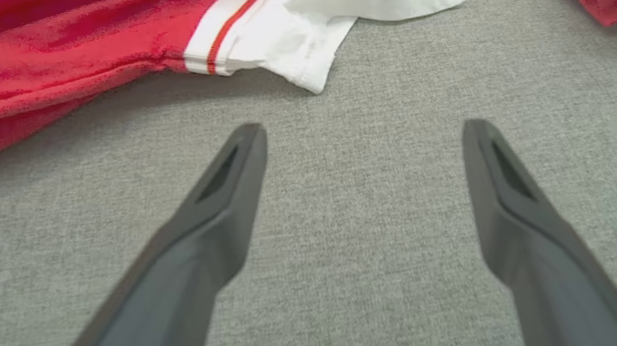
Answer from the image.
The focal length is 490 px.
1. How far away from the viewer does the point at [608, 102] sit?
The camera is 20.6 cm from the point at [608, 102].
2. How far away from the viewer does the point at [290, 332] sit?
The camera is 17.6 cm from the point at [290, 332].
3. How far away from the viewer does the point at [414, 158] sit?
The camera is 20.2 cm from the point at [414, 158].
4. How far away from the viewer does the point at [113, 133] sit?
The camera is 22.6 cm from the point at [113, 133].
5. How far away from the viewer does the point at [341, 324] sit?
The camera is 17.5 cm from the point at [341, 324].
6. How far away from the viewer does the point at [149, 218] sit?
The camera is 20.1 cm from the point at [149, 218].
